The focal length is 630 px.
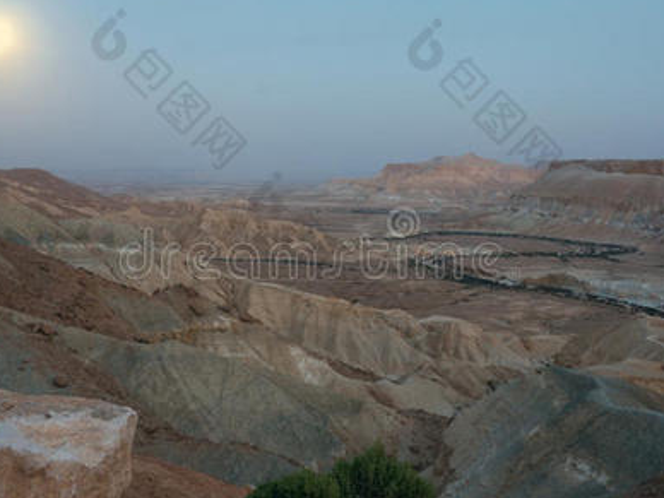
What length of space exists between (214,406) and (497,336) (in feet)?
80.7

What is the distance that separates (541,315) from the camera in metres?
52.8

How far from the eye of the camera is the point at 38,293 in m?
26.1

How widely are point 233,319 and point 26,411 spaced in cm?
3145

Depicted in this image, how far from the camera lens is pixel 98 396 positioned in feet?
58.2

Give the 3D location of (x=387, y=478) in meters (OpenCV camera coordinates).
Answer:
(0.99, 4.10, 11.42)

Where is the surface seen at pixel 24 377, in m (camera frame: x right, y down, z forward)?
(-8.26, 3.45, 16.94)

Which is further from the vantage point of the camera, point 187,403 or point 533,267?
point 533,267

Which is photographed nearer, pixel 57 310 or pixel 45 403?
pixel 45 403

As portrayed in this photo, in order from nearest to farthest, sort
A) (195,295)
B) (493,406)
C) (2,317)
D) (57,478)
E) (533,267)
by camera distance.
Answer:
1. (57,478)
2. (2,317)
3. (493,406)
4. (195,295)
5. (533,267)

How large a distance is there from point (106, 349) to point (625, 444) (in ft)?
53.4

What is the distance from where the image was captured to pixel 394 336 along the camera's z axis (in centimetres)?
3917

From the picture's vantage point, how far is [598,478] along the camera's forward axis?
15.7m

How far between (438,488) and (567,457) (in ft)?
15.4

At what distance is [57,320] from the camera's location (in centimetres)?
2394

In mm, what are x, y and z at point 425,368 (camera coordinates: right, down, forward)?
(5063, 6529, 34737)

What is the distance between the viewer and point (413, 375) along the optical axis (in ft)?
108

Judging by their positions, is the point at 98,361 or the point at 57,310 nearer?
the point at 98,361

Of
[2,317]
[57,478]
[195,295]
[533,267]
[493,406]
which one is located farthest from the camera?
[533,267]

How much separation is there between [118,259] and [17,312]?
17763 mm

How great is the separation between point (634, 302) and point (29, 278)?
50570 millimetres

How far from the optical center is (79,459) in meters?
5.15

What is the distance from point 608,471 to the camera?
51.7ft
